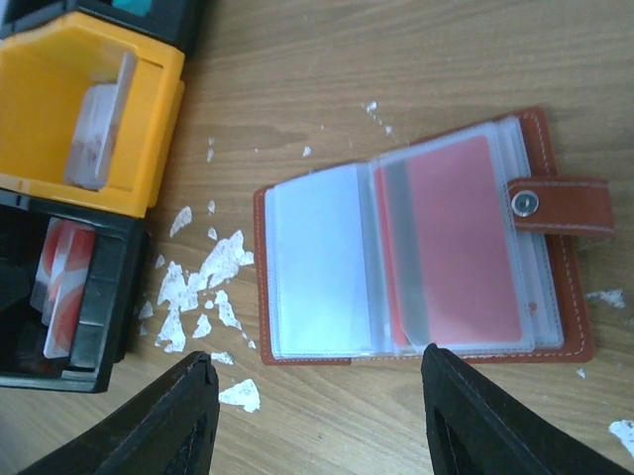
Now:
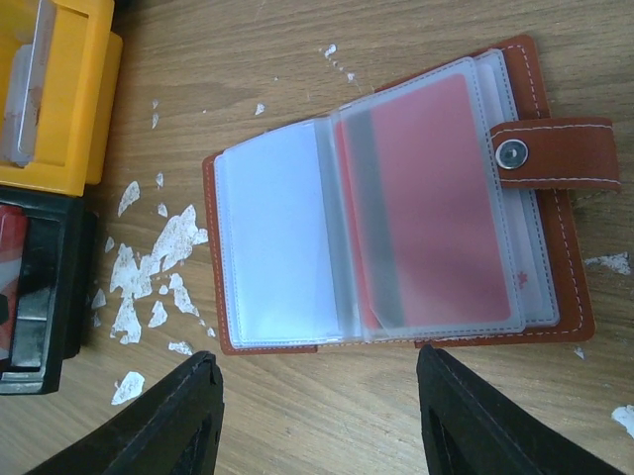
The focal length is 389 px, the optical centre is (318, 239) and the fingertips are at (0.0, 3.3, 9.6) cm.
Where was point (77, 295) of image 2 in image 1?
[129, 305]
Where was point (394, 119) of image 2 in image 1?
[426, 168]
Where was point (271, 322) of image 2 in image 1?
[310, 336]
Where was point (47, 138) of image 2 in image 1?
[119, 166]
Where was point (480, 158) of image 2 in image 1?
[499, 205]
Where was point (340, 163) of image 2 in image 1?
[378, 203]
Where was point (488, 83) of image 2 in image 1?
[507, 144]
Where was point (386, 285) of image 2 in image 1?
[415, 308]
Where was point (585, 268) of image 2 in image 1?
[586, 301]
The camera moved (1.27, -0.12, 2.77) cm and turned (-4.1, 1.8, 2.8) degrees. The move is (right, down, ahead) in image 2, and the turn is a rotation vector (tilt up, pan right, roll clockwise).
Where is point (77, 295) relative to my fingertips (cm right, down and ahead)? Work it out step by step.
In image 1: (129, 305)
Lens distortion: small
Corrected for the turn = (129, 305) rotated by (4.1, -1.8, -2.8) degrees = (119, 287)
Shift in x = 119 - 77 = 42 px
Pixels from centre = 119 - 318 = -199 px
Depth = (focal length * move right - pixels from centre * move ahead) / shift = (389 * 1.27 - (-199) * 2.77) / 42 = (494.03 - (-551.23)) / 42 = 1045.26 / 42 = 24.9 cm
Right of the camera: about -15.7 cm
Down from the camera: about 3.6 cm
Offset = (right, down, depth) - fingertips = (-15.7, 3.6, 24.9) - (0.0, 3.3, 9.6) = (-15.7, 0.3, 15.3) cm
Between the fingers? no
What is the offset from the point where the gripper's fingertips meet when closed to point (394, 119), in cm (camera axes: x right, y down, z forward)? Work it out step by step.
In image 1: (426, 168)
Lens distortion: small
Corrected for the turn = (426, 168) rotated by (4.1, -1.8, -2.8) degrees = (410, 135)
Shift in x = 410 - 394 = 16 px
Pixels from centre = 410 - 318 = 92 px
Depth = (focal length * move right - pixels from centre * move ahead) / shift = (389 * 1.27 - 92 * 2.77) / 16 = (494.03 - 254.84) / 16 = 239.19 / 16 = 14.9 cm
Right of the camera = (x - centre x) * depth / focal length = (394 - 318) * 14.9 / 389 = 2.9 cm
Down from the camera = (y - centre y) * depth / focal length = (119 - 239) * 14.9 / 389 = -4.6 cm
Offset = (right, down, depth) - fingertips = (2.9, -4.6, 14.9) - (0.0, 3.3, 9.6) = (2.9, -7.9, 5.3) cm
Between the fingers? no
